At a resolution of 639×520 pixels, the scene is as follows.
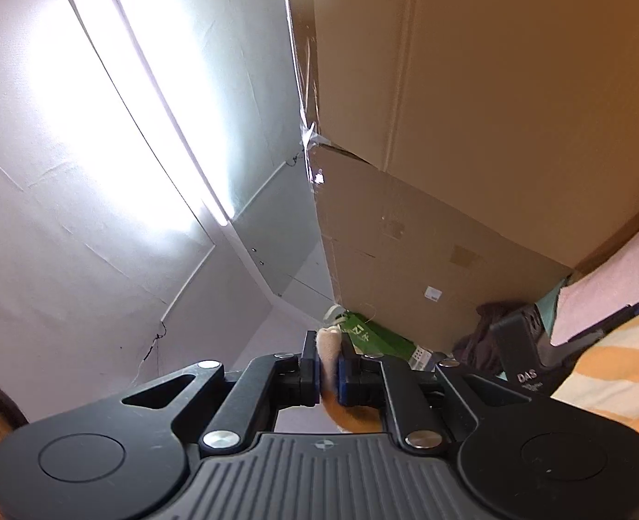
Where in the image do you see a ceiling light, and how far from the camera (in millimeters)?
(137, 93), 929 millimeters

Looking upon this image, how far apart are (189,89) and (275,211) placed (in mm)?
941

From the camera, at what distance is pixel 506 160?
1.247 ft

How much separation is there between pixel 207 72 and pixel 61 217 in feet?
2.782

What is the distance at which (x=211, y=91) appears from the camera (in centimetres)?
136.4

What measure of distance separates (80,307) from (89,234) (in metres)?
0.324

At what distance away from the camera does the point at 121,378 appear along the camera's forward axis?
5.272 ft

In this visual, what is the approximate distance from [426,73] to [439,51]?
1.47 inches

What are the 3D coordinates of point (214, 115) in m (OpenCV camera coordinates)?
(-0.489, -0.663, 1.451)

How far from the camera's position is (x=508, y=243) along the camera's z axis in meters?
0.560

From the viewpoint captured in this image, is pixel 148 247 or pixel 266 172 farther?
pixel 266 172

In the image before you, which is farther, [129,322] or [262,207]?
[262,207]

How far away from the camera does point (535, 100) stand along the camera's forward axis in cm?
28.5

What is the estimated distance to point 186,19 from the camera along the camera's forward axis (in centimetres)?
102.9

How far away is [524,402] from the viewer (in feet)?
0.212

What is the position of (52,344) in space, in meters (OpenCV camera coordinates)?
(-1.091, 0.342, 1.071)

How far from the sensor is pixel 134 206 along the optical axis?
123.9 cm

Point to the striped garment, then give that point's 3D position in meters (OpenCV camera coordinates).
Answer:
(328, 347), at (0.003, 0.028, 0.110)

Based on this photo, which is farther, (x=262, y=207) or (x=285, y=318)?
(x=285, y=318)
